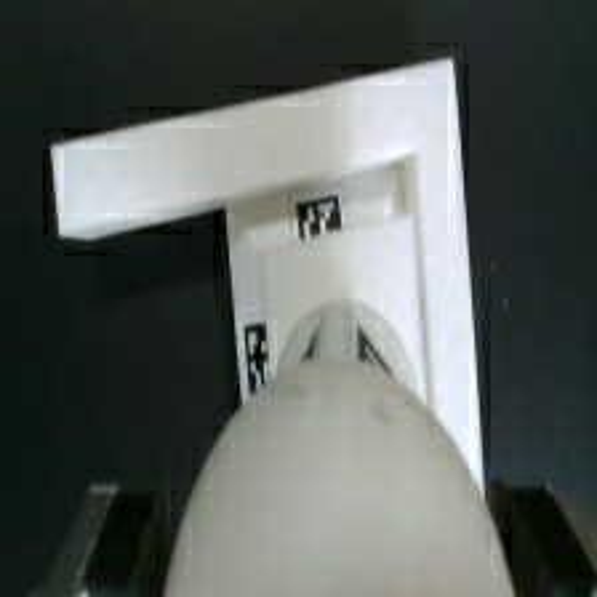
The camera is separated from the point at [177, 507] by 209 mm.
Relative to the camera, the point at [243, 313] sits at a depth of 197 mm.
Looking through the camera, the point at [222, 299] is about 209 mm away.
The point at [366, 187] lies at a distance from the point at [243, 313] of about 67 mm.
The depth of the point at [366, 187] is 199 mm.
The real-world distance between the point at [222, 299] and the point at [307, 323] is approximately 75 mm.
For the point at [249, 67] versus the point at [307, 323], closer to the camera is the point at [307, 323].
